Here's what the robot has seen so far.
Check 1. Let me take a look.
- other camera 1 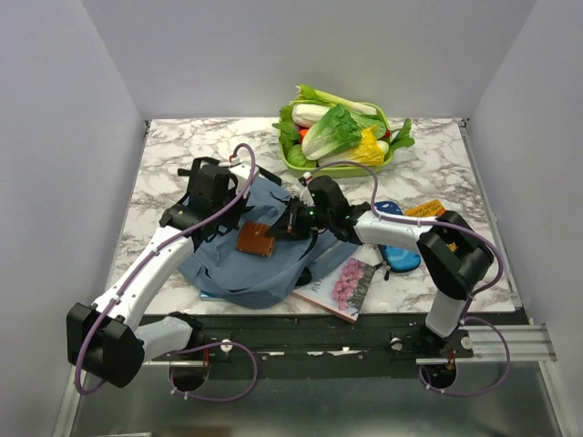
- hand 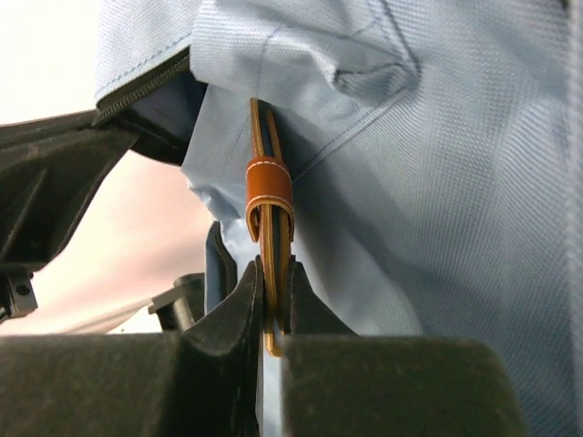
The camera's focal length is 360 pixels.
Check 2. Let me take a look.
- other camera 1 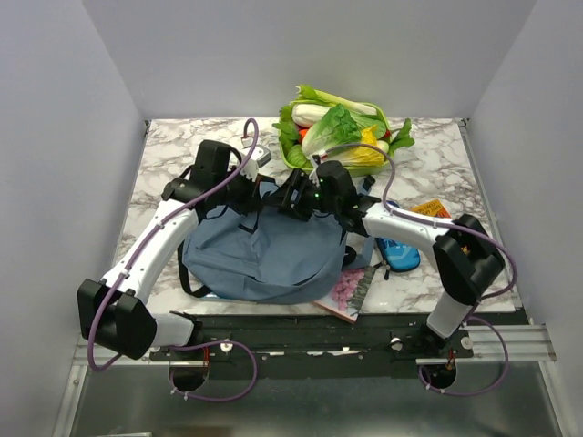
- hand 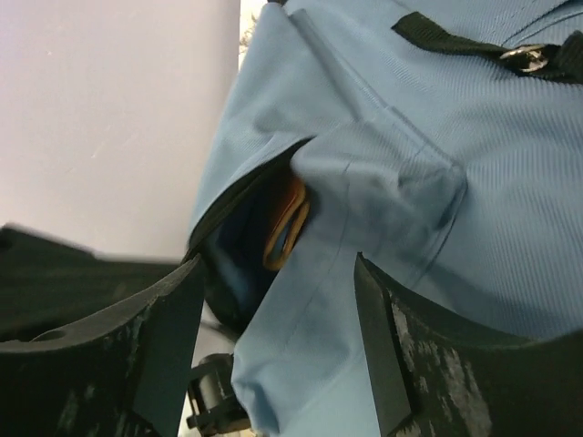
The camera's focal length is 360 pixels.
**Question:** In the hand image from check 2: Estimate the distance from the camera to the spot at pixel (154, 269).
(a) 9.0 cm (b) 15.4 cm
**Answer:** (b) 15.4 cm

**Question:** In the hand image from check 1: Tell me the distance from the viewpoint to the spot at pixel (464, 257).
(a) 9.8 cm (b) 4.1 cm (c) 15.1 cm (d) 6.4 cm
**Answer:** (a) 9.8 cm

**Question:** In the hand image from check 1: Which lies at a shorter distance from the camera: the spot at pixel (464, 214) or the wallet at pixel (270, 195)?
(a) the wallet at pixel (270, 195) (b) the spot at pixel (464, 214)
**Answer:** (b) the spot at pixel (464, 214)

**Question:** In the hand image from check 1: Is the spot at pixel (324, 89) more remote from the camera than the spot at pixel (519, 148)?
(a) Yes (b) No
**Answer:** (a) Yes

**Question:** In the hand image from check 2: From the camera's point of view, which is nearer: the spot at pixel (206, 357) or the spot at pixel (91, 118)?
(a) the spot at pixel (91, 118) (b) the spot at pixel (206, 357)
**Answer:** (b) the spot at pixel (206, 357)

